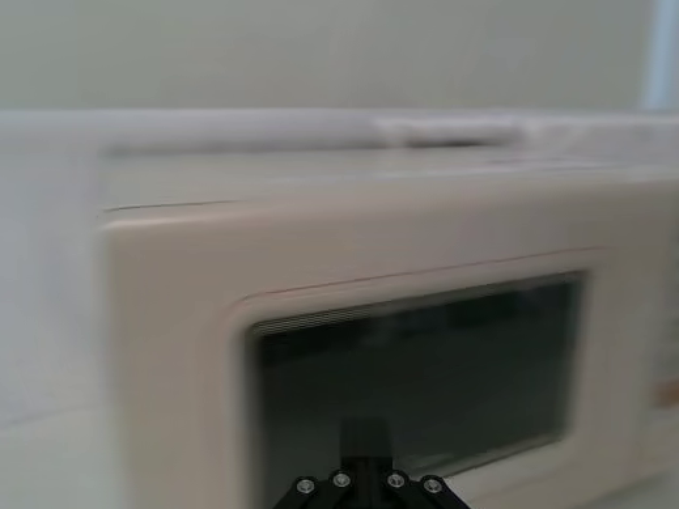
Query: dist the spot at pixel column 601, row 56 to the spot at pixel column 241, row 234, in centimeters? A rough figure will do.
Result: 84 cm
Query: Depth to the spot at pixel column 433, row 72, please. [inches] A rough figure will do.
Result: 28 in
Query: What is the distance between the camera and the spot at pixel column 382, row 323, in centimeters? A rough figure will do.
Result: 27 cm
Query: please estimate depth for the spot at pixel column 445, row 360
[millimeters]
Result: 292 mm
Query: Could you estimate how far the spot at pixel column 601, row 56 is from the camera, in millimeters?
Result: 841 mm
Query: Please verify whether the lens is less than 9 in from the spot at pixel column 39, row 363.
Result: no
